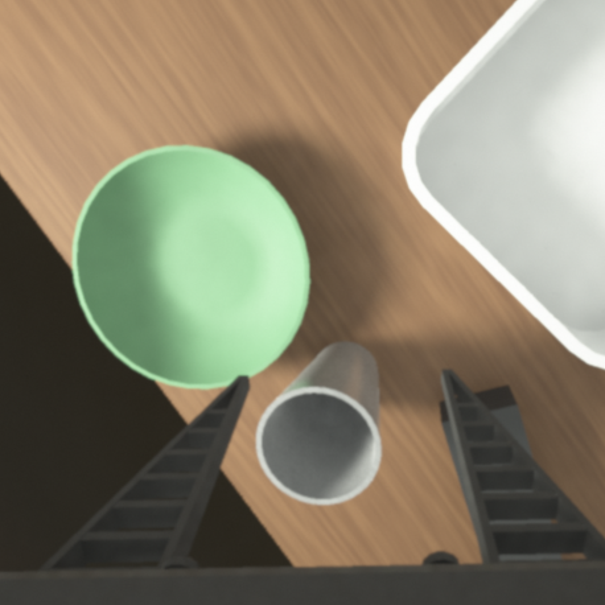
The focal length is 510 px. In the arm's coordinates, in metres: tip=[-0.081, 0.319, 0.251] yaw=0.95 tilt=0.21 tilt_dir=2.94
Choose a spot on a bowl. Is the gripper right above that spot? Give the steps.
Bowl: pixel (190, 267)
Spot straight below the gripper: (388, 261)
Gap right in the image ≈ -0.142 m
Gap up in the image ≈ -0.001 m
Image right, in the arm's axes = (cos(yaw), sin(yaw)) = (cos(0.95), sin(0.95)) = (0.582, 0.813)
Image up, in the arm's axes = (-sin(yaw), cos(yaw)) = (-0.813, 0.582)
Move = gap right × image right + gap up × image up = -0.142 × (0.582, 0.813) + (-0.001) × (-0.813, 0.582) = (-0.082, -0.116) m
New position = tip + move = (-0.081, 0.319) + (-0.082, -0.116) = (-0.163, 0.203) m
Length of the move = √((-0.082)² + (-0.116)²) = 0.142 m
Lined up (within 0.02 m)? 0.142 ≥ 0.02, so no
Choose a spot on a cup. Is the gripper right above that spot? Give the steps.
Cup: pixel (325, 428)
Spot straight below the gripper: (388, 261)
Gap right in the image ≈ -0.042 m
Gap up in the image ≈ -0.104 m
Image right, in the arm's axes = (cos(yaw), sin(yaw)) = (cos(0.95), sin(0.95)) = (0.582, 0.813)
Image up, in the arm's axes = (-sin(yaw), cos(yaw)) = (-0.813, 0.582)
Move = gap right × image right + gap up × image up = -0.042 × (0.582, 0.813) + (-0.104) × (-0.813, 0.582) = (0.060, -0.095) m
New position = tip + move = (-0.081, 0.319) + (0.060, -0.095) = (-0.021, 0.224) m
Length of the move = √(0.060² + (-0.095)²) = 0.112 m
Lined up (within 0.02 m)? 0.112 ≥ 0.02, so no
